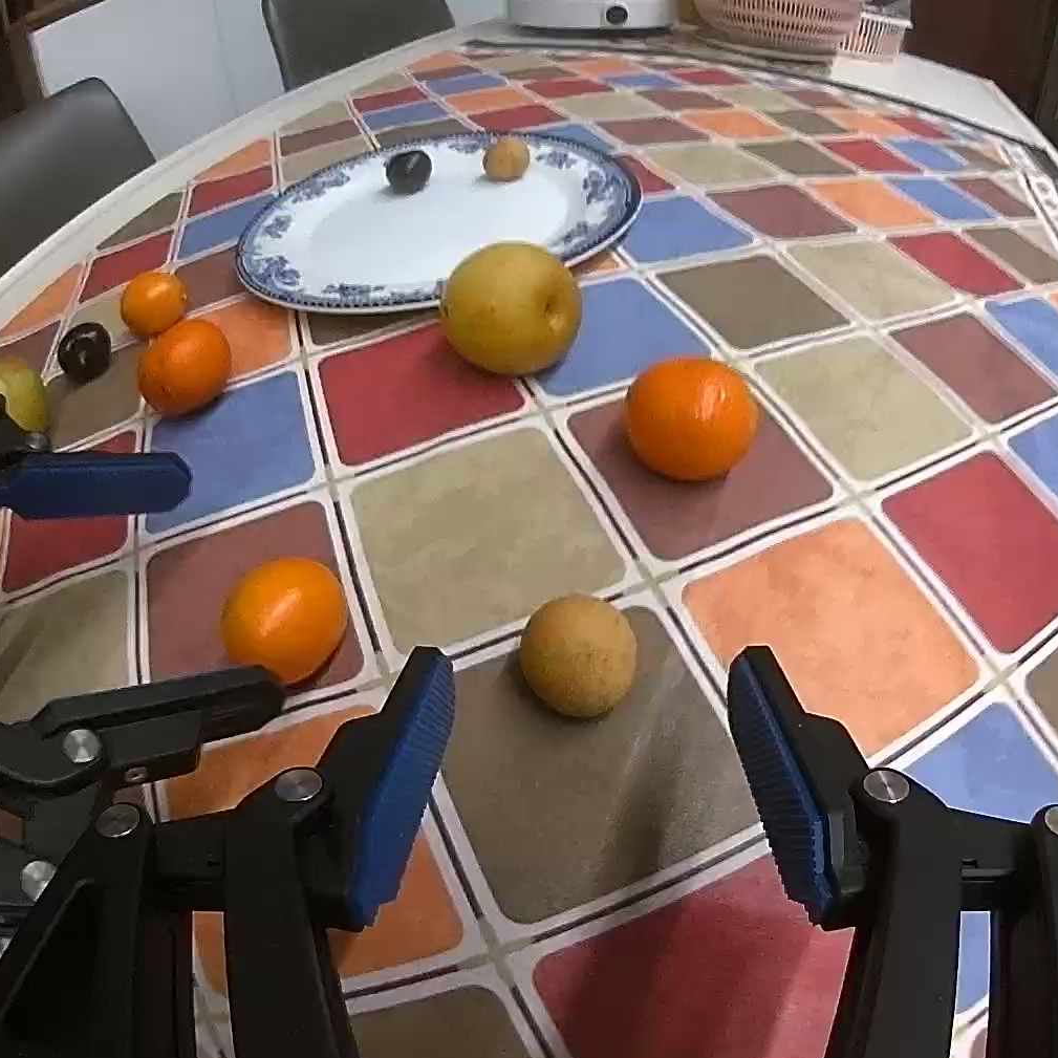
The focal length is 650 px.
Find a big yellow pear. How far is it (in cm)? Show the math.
Pixel: (511, 308)
Opposite edges: (442, 299), (580, 318)
Size in pixels = √((580 - 442)² + (318 - 299)²) = 139 px
Actual size ≈ 4.8 cm
Depth = focal length · actual size / size in pixels = 650 · 4.8 / 139 = 22.4 cm
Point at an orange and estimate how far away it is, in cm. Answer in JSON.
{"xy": [285, 621], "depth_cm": 14.2}
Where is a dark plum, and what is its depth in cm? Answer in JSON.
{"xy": [409, 170], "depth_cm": 33.4}
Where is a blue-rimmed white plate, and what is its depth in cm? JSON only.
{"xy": [330, 259], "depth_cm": 29.3}
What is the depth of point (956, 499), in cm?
19.9
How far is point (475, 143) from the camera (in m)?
0.38
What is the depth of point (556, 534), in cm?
18.9
